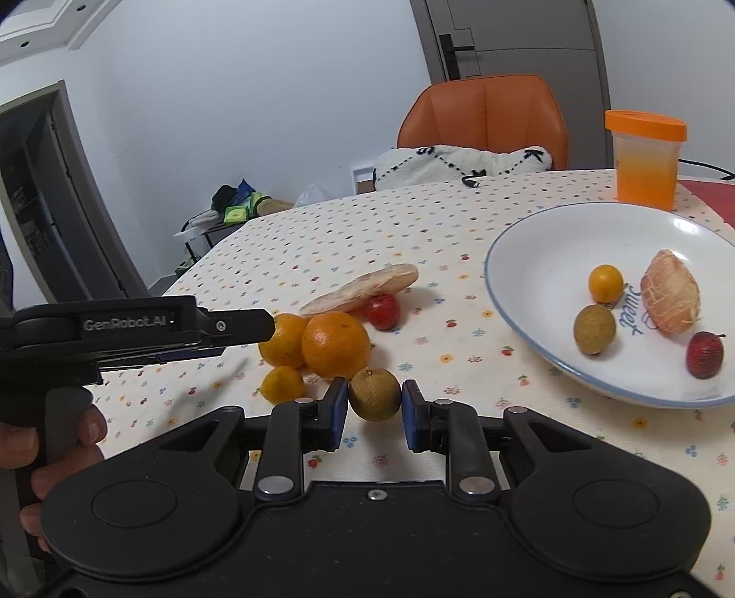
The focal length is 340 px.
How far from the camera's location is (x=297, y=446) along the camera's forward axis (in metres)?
0.071

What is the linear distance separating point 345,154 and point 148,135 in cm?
138.9

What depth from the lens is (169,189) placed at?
1.913 meters

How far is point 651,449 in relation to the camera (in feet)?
0.358

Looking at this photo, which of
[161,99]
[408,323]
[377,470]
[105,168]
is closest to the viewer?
[377,470]

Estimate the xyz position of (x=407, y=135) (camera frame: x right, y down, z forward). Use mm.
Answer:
(82, -458, 856)

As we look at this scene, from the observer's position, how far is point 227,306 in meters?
0.320

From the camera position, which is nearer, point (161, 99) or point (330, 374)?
point (330, 374)

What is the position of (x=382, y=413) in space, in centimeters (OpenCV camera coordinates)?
(0.2, 4.2, 12.5)

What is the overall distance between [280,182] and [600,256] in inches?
72.04

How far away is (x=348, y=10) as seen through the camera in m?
1.166

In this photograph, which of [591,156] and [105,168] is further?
[105,168]

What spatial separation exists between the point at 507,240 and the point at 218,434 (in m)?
0.209

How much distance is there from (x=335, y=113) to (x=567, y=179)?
1430 millimetres

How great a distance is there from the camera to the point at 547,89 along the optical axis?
639mm

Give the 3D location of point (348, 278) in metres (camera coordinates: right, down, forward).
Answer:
(-0.026, -0.023, 0.305)

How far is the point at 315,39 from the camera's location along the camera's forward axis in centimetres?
127.9

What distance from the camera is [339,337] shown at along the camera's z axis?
0.189 metres

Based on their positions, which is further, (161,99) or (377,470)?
(161,99)

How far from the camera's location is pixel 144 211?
2049 millimetres

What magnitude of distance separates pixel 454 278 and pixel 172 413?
237mm

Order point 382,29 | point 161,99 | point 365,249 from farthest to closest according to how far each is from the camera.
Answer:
point 161,99 > point 382,29 > point 365,249

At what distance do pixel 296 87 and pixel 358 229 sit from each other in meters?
1.498
